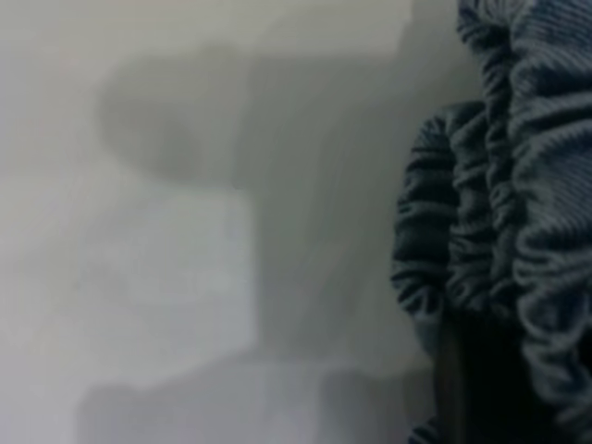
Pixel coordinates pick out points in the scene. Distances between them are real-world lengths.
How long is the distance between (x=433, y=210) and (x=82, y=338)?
0.270 ft

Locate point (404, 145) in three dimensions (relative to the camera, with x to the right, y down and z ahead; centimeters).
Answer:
(2.3, -1.9, 13.0)

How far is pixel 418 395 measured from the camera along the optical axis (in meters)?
0.13

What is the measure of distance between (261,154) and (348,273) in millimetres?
34

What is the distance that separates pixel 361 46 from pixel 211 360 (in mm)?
79

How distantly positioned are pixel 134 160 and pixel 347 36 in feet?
0.18

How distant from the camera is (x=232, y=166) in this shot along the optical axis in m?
0.13

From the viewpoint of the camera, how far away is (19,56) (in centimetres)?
12.0

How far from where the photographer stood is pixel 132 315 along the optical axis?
12.6 centimetres

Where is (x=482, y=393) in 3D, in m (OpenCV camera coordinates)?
(0.029, 0.027, 0.093)

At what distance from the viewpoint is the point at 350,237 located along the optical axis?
0.13 m

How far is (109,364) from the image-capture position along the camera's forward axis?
0.415 feet

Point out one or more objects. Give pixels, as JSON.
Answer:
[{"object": "ruched blue denim waistband", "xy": [499, 231]}]

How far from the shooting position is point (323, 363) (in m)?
0.13

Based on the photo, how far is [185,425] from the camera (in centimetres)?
12.9
